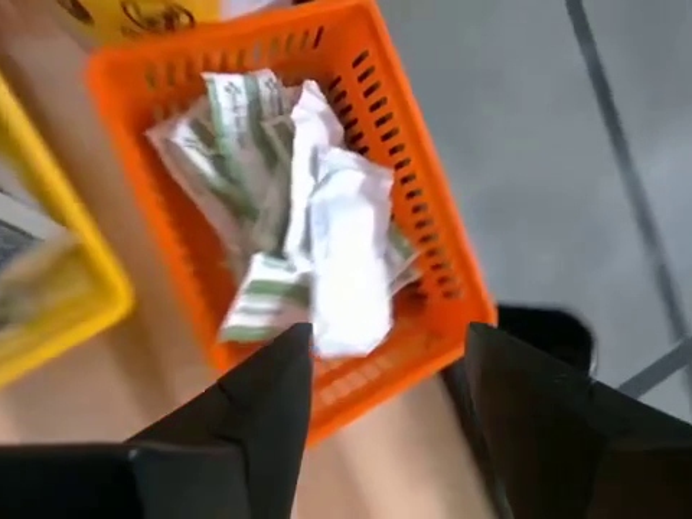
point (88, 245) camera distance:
14.7 cm
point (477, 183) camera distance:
105.0 cm
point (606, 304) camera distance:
118.3 cm
